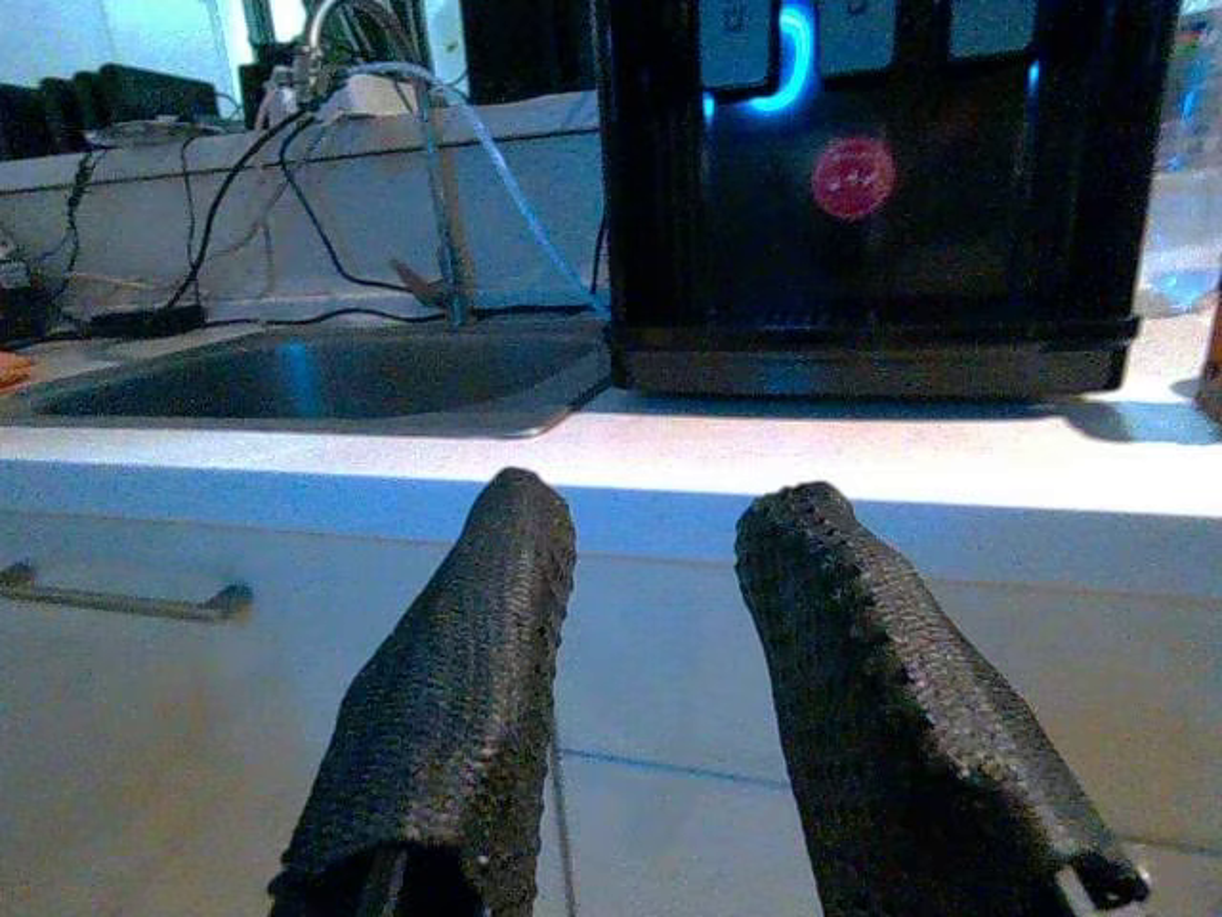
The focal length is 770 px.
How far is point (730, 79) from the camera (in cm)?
42.5
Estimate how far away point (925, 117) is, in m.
0.41
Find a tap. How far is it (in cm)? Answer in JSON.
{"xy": [430, 153], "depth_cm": 80.2}
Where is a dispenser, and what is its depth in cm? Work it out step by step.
Location: (881, 193)
Endpoints: (608, 199), (1146, 199)
Apparent span = 1146 - 608 = 538 px
Physical span ≈ 27.4 cm
Distance from the camera = focal length * physical span / apparent span = 770 * 27.4 / 538 = 39.2 cm
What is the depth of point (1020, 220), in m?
0.41
